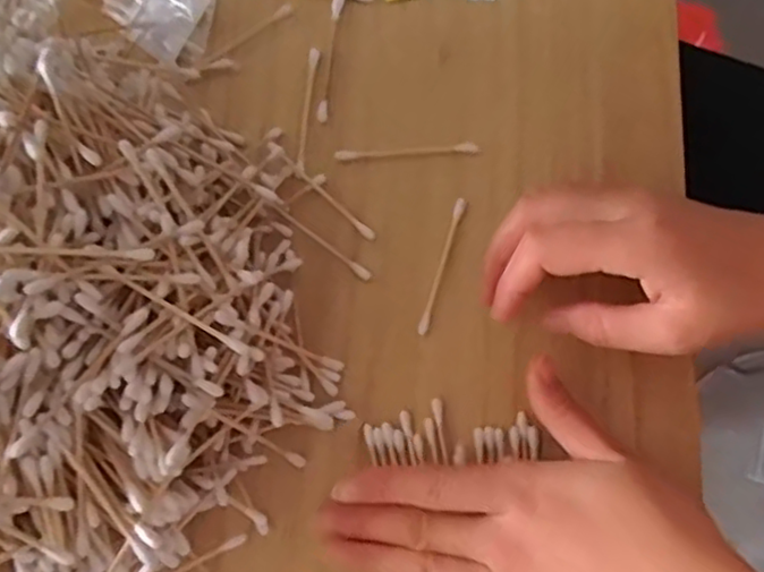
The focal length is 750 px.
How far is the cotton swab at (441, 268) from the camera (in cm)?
36.6
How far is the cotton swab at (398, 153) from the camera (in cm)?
37.8
